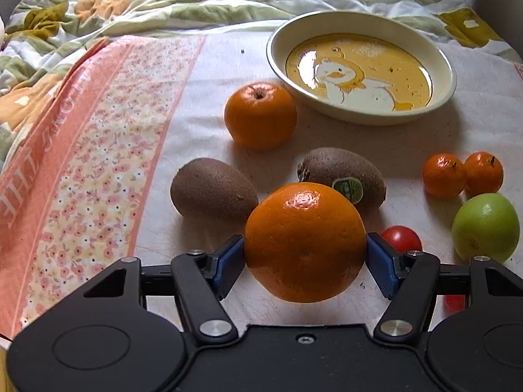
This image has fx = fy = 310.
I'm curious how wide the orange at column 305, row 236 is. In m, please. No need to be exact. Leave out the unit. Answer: 0.06
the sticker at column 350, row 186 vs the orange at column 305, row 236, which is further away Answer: sticker
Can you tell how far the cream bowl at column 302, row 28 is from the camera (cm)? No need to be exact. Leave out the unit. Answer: 34
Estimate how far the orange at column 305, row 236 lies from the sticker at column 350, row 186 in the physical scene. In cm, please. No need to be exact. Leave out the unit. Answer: 8
